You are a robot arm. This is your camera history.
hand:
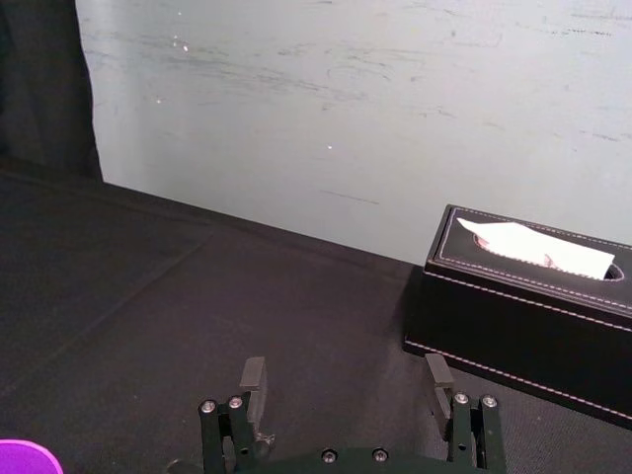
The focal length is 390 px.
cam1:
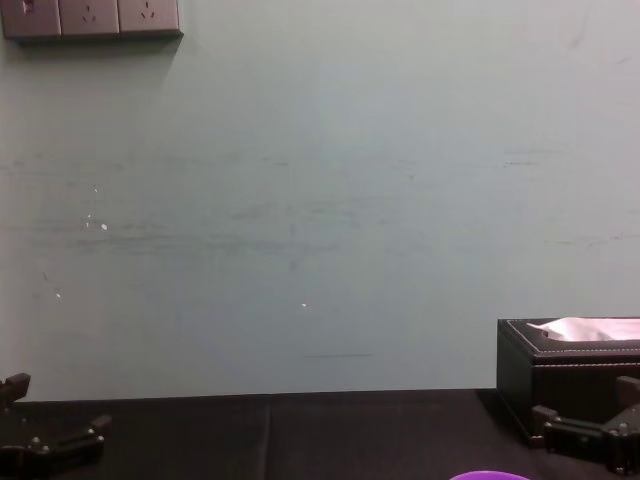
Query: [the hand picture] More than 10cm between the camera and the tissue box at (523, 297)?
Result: yes
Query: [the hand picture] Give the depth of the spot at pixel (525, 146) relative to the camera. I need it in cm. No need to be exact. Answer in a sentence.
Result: Seen from the camera, the spot at pixel (525, 146) lies at a depth of 60cm.
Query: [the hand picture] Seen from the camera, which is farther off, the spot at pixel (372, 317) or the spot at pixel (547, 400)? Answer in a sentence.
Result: In terms of distance to the camera, between the spot at pixel (372, 317) and the spot at pixel (547, 400) the larger belongs to the spot at pixel (372, 317).
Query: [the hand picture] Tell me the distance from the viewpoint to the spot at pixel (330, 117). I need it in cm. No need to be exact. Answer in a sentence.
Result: The spot at pixel (330, 117) lies at roughly 70cm from the camera.
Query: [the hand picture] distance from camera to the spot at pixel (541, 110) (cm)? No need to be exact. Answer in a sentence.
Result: The camera sees the spot at pixel (541, 110) at a depth of 57cm.
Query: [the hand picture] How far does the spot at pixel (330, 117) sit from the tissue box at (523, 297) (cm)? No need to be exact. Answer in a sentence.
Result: The straight-line distance between the tissue box at (523, 297) and the spot at pixel (330, 117) is 52cm.
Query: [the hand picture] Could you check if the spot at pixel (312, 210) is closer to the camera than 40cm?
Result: no
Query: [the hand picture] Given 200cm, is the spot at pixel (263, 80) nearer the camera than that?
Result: yes
